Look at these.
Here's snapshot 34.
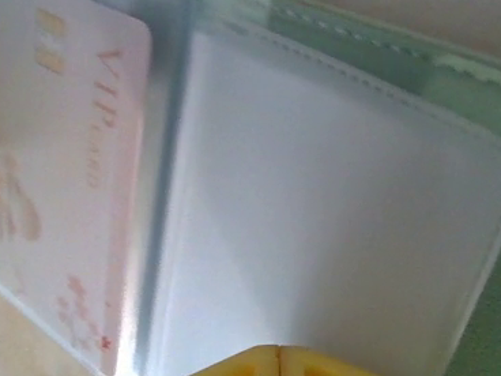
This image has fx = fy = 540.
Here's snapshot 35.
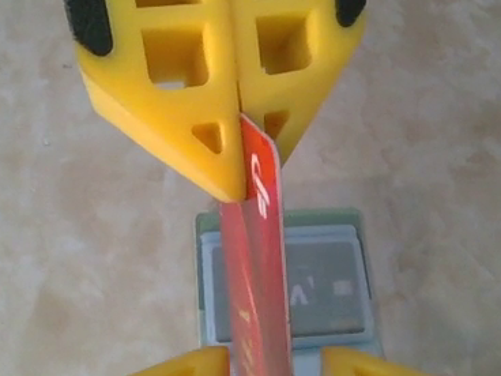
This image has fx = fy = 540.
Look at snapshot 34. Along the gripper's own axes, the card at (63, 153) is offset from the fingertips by 5cm to the left, 3cm up and 4cm forward.
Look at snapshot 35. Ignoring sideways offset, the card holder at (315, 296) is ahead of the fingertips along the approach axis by 18cm.
